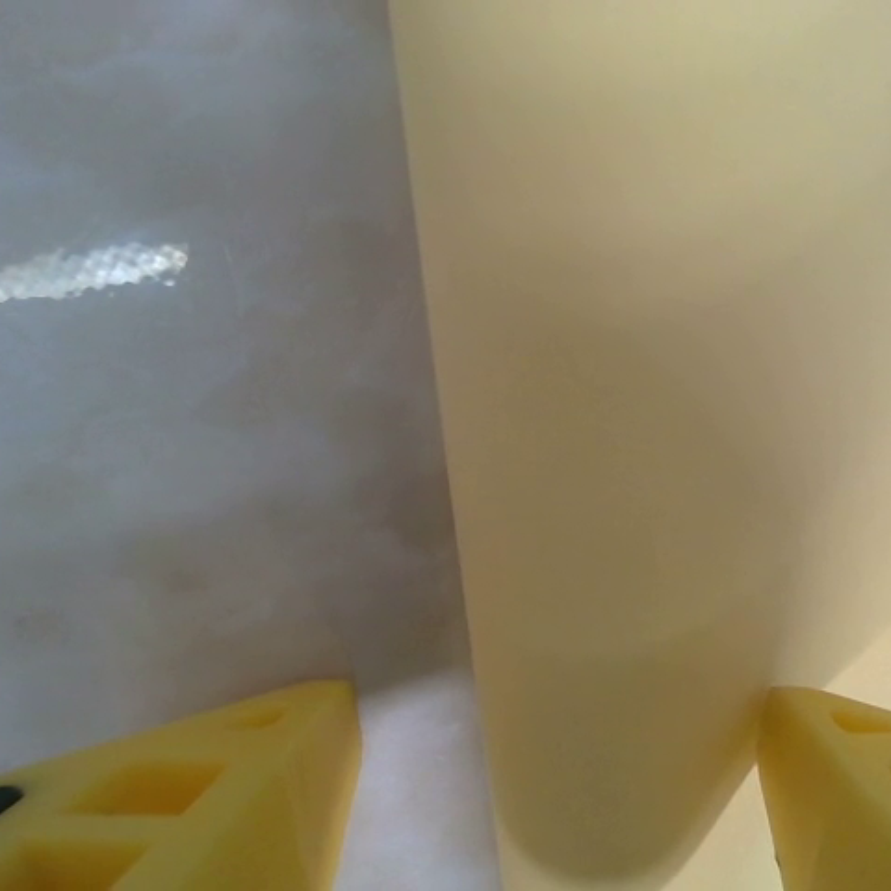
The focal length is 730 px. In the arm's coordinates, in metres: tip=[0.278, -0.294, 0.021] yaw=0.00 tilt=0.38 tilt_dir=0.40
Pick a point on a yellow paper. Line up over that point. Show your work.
Yellow paper: at (721, 223)
Going straight down, the gripper lands at: (546, 694)
Offset right in the picture ≈ 0.021 m
Offset up in the picture ≈ 0.061 m
Picture right, in the arm's axes = (cos(yaw), sin(yaw)) = (cos(0.00), sin(0.00)) = (1.000, 0.000)
Picture up, in the arm's axes = (-sin(yaw), cos(yaw)) = (0.000, 1.000)
Move = offset right × picture right + offset up × picture up = 0.021 × (1.000, 0.000) + 0.061 × (0.000, 1.000) = (0.021, 0.061) m
Goal = tip + move = (0.278, -0.294) + (0.021, 0.061) = (0.299, -0.233) m
Distance to move = √(0.021² + 0.061²) = 0.065 m
Lined up already (within 0.02 m)? 0.065 ≥ 0.02, so no
